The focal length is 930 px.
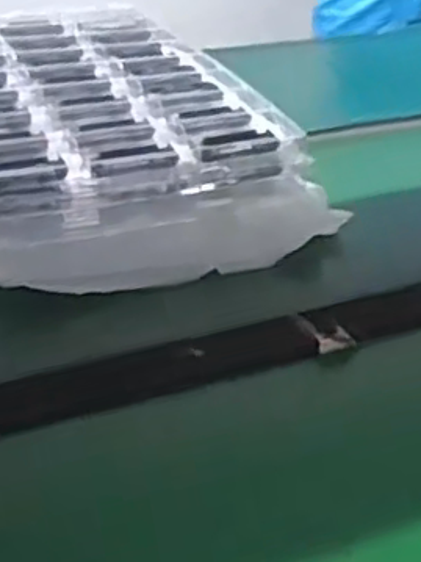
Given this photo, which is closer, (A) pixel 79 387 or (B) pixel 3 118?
(A) pixel 79 387

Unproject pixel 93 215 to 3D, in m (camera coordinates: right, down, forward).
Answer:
(-0.091, -0.052, 0.732)

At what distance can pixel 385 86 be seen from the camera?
4.633ft

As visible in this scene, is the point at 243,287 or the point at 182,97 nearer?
the point at 243,287

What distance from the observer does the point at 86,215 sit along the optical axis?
730 millimetres

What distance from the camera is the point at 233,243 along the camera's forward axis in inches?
29.63

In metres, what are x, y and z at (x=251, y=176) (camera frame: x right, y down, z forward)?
(0.035, -0.089, 0.784)

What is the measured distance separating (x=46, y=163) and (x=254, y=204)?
0.17 meters

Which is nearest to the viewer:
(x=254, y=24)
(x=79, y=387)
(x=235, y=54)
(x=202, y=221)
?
(x=79, y=387)

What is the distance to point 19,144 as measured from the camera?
0.78 meters

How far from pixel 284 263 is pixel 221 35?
2.13 meters

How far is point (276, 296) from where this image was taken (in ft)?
2.47

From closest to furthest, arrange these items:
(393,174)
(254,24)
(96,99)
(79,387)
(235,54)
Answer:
(79,387) → (96,99) → (393,174) → (235,54) → (254,24)

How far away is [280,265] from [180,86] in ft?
0.79

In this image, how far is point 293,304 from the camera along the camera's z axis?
76.0 centimetres

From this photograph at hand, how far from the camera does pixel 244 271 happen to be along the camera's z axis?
2.439 feet

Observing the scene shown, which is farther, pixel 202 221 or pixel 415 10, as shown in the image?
pixel 415 10

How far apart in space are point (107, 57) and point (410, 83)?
24.15 inches

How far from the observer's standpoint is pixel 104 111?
0.84 meters

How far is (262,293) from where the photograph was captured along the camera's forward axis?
0.75 metres

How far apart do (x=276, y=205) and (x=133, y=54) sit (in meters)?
0.31

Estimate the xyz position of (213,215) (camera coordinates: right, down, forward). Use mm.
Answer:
(3, -54, 765)

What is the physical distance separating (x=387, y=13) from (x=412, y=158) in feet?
2.56
